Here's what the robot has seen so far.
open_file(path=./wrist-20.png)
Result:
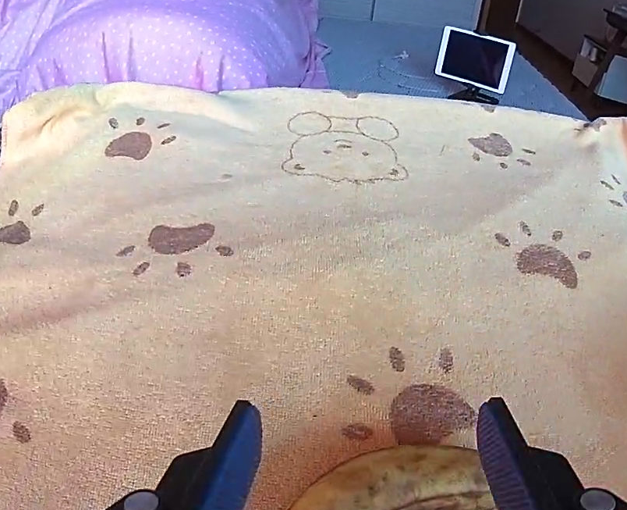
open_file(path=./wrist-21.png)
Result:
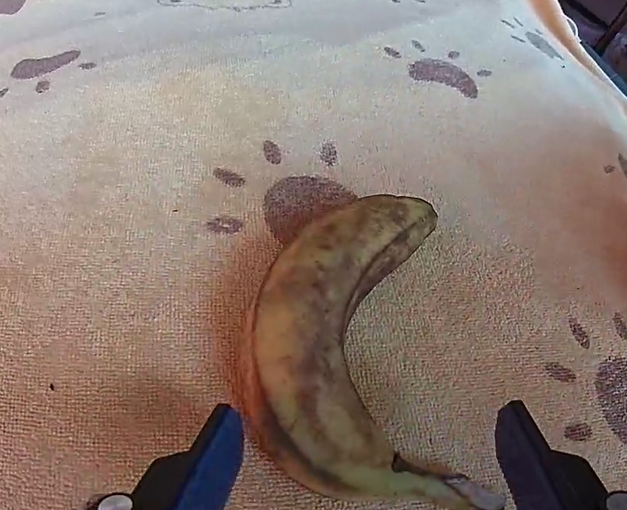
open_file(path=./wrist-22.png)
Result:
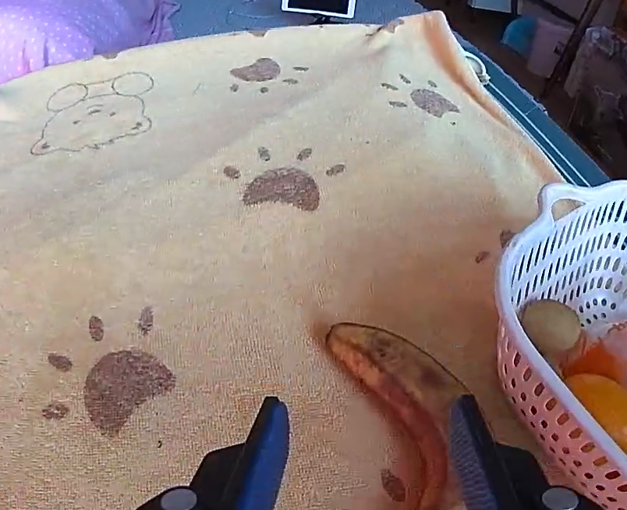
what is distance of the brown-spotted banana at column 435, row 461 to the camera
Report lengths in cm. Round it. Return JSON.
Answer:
{"value_cm": 18}
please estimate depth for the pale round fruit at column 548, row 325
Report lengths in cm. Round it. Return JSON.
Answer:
{"value_cm": 19}
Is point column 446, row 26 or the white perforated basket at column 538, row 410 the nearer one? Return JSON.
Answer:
{"value": "white perforated basket at column 538, row 410"}
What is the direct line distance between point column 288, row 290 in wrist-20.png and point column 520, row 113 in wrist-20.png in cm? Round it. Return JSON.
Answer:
{"value_cm": 34}
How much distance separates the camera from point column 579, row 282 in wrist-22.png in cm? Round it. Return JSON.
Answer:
{"value_cm": 23}
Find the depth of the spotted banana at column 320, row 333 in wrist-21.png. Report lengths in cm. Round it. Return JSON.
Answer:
{"value_cm": 14}
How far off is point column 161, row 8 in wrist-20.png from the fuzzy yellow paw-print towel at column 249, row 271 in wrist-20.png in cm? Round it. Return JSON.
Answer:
{"value_cm": 84}
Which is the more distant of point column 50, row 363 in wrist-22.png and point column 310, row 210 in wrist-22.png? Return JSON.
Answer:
{"value": "point column 310, row 210 in wrist-22.png"}
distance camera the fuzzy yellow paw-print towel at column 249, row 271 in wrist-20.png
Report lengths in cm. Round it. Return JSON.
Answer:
{"value_cm": 27}
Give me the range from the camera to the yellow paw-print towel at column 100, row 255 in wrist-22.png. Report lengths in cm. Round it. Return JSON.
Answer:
{"value_cm": 25}
